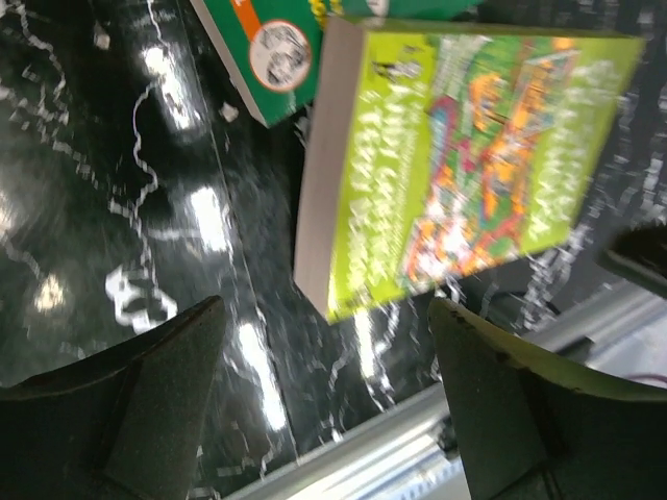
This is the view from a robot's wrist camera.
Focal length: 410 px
Guess how far point 254,347 is from the lens. (Unit: metres)
=> Roughly 0.234 m.
does the camera sit more than 0.1 m from point 48,303
Return a boolean.
=> true
Okay, point 557,41 versus point 166,45: which one's closer to the camera?
=> The nearer one is point 166,45.
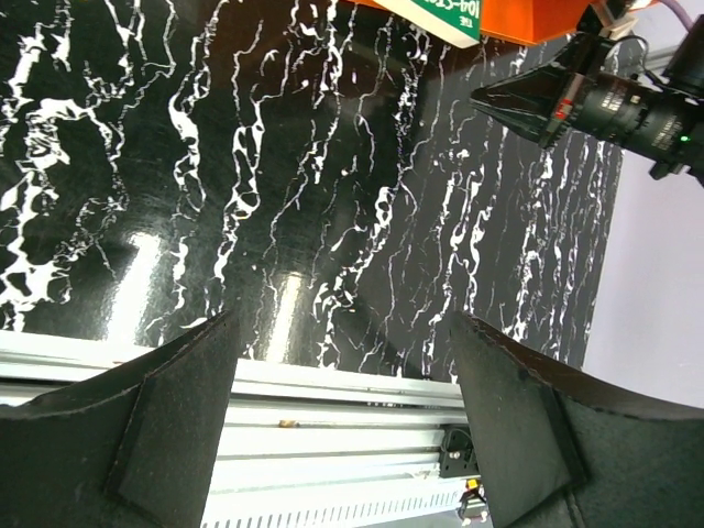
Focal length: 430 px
Guess how far point 121,366 is from the lens. (Unit: metres)
=> Roughly 0.094 m.
does the camera sit more than 1 m from point 615,327
Return a boolean.
=> false
Okay, point 554,380 versus point 213,152: which one's closer to the camera?
=> The nearer one is point 554,380.
